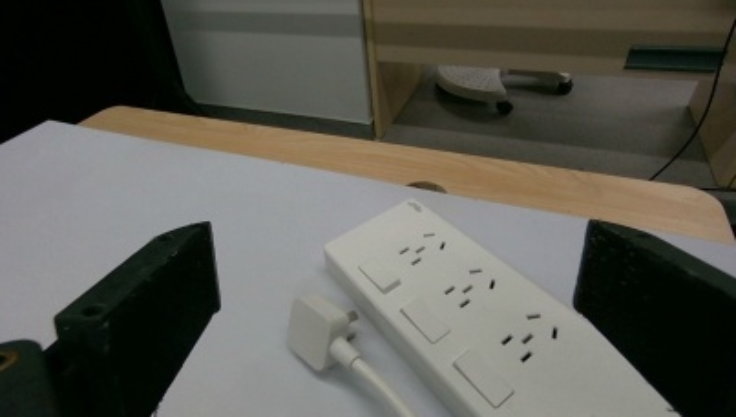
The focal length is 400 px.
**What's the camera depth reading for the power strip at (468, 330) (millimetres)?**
224 mm.

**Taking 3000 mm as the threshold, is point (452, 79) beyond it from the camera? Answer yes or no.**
No.

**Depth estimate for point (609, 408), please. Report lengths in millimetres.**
186 mm.

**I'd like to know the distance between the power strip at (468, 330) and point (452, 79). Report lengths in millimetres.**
1721 mm.

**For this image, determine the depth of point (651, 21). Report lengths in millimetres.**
1098 mm.

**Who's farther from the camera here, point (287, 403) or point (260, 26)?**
Point (260, 26).

